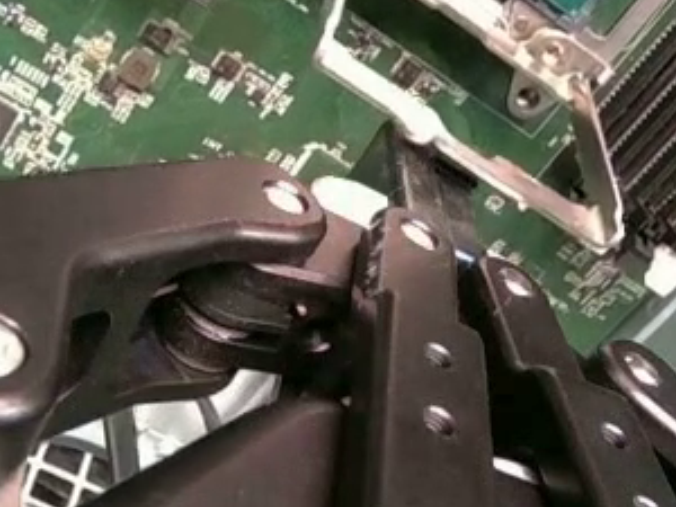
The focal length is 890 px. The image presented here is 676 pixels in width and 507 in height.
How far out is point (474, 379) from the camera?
0.095m

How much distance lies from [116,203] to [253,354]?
28 millimetres

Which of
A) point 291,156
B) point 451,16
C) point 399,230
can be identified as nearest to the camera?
point 399,230

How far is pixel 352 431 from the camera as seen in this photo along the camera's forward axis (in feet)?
0.273

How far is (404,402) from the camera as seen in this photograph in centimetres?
8.5

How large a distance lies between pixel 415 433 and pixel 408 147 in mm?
83

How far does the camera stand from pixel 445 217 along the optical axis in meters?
0.139

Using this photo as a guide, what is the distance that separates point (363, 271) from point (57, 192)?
0.132 ft

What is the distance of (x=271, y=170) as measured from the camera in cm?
12.0

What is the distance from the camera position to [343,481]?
77 mm

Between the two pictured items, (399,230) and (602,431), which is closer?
(602,431)

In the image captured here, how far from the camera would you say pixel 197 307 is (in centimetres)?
10.9

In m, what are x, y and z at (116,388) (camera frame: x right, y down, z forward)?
(-0.026, 0.016, 0.105)

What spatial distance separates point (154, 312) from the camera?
110 millimetres

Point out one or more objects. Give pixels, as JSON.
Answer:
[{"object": "cpu cover", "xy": [406, 104]}]

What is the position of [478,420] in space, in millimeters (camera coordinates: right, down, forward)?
(14, 16, 88)

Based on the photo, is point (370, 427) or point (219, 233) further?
point (219, 233)
